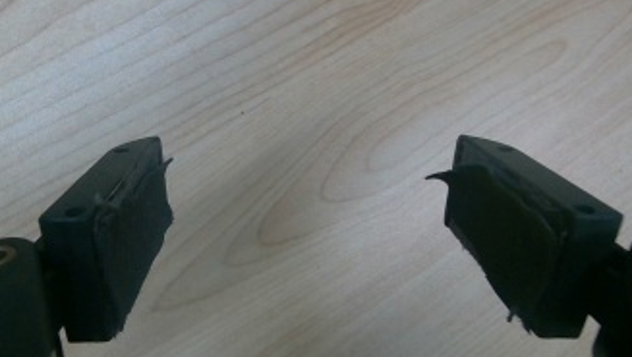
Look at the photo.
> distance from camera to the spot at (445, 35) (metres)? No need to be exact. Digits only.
0.18
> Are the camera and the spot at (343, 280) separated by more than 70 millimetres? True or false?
True
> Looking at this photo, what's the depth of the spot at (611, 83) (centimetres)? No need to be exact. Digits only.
19
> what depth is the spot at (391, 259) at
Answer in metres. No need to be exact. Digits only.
0.17
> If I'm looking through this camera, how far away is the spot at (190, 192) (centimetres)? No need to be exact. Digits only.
16
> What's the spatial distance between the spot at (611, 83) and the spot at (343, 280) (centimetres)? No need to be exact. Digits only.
15
